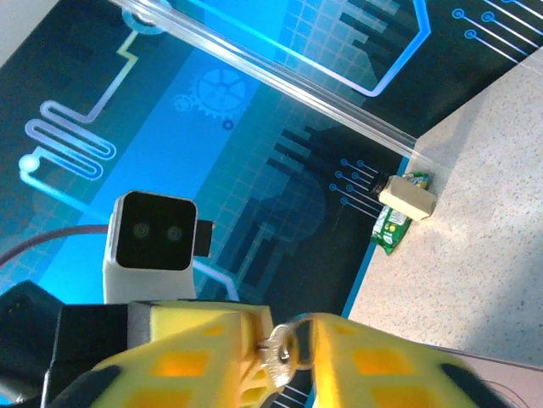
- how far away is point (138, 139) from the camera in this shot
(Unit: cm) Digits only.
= 76.3
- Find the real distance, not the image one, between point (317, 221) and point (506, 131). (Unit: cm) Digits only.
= 41.7
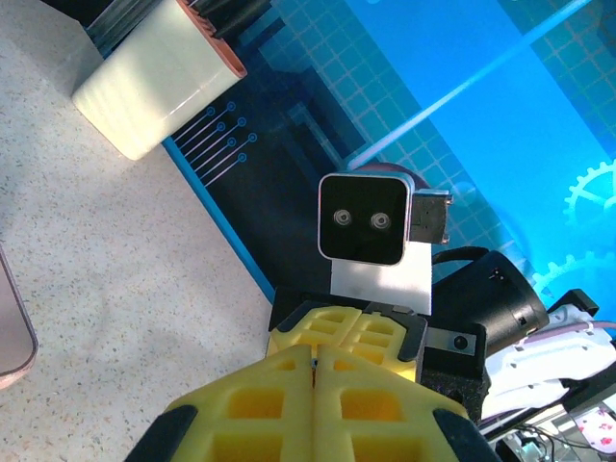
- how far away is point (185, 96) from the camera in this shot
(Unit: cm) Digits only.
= 50.0
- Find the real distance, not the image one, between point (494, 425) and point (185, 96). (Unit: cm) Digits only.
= 64.6
